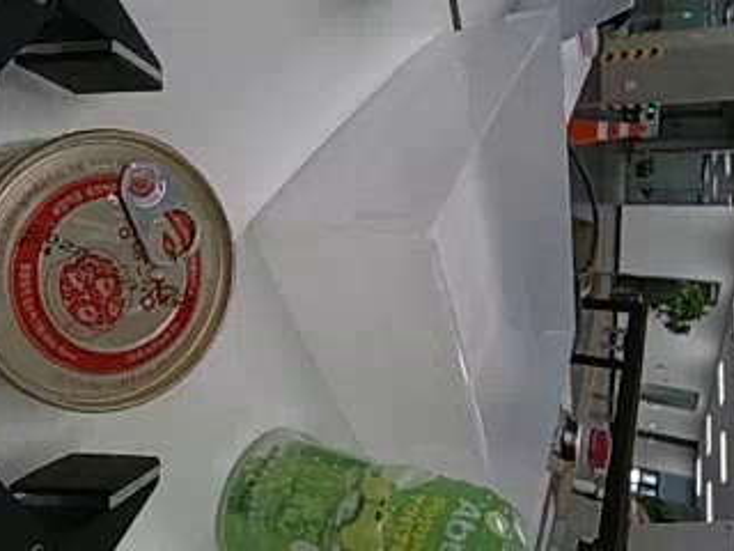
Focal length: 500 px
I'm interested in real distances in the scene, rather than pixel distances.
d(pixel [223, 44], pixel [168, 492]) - 7.0 inches.
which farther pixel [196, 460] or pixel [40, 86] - Pixel [196, 460].
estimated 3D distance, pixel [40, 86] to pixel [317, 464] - 6.7 inches.
